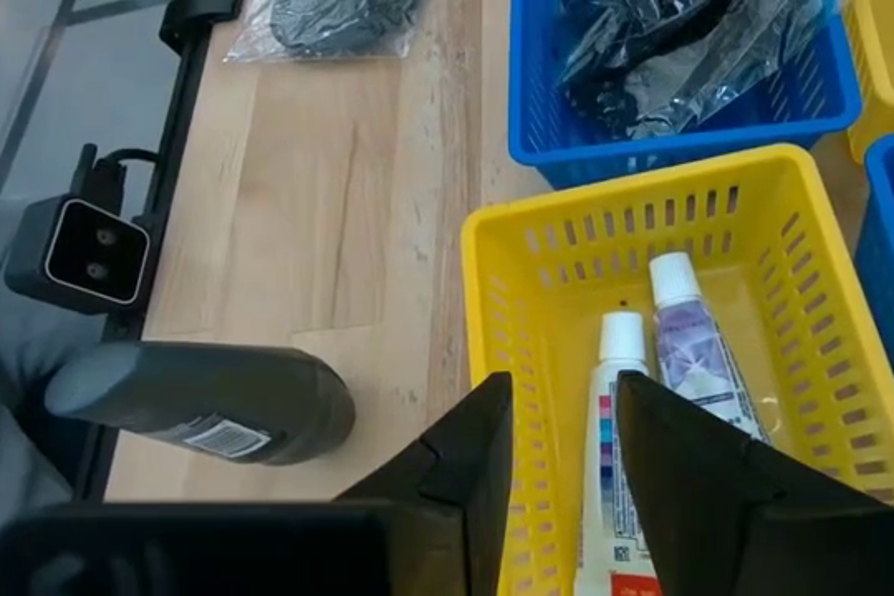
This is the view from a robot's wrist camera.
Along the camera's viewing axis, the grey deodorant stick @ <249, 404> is 6.5 inches out.
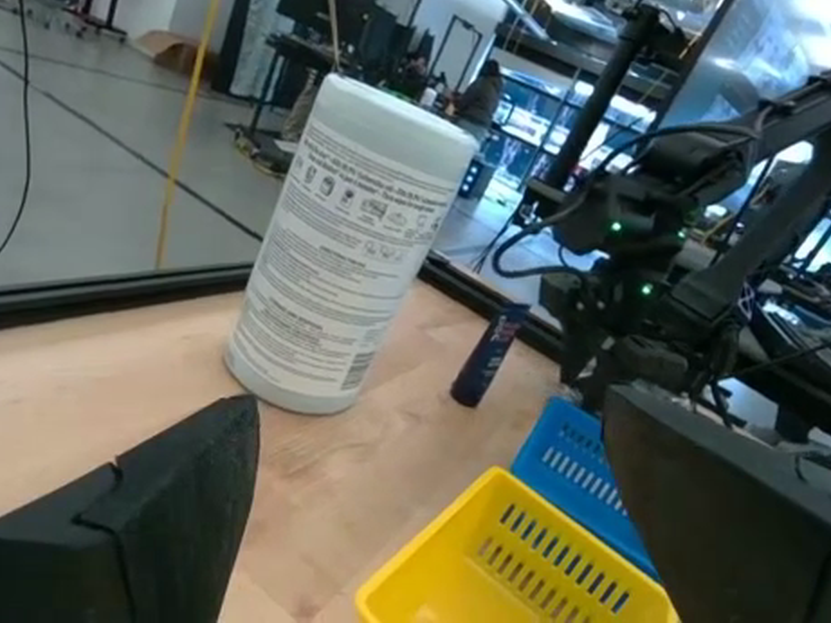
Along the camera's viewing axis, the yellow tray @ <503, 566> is 13.0 inches out.
